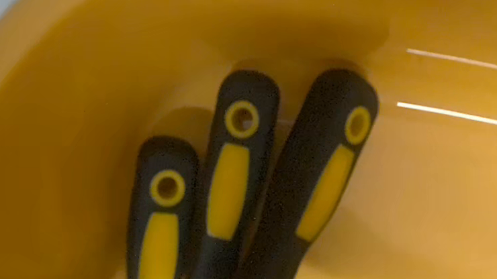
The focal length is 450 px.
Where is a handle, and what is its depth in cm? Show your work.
Pixel: (338, 113)
Opposite edges: (270, 184), (333, 212)
Span in pixels = √((333 − 270)² + (212 − 184)²) = 69 px
Physical span ≈ 1.6 cm
Depth = focal length × physical span / span in pixels = 450 × 1.6 / 69 = 10.4 cm
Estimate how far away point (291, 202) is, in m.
0.104
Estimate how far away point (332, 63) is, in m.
0.110
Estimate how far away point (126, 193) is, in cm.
11.5
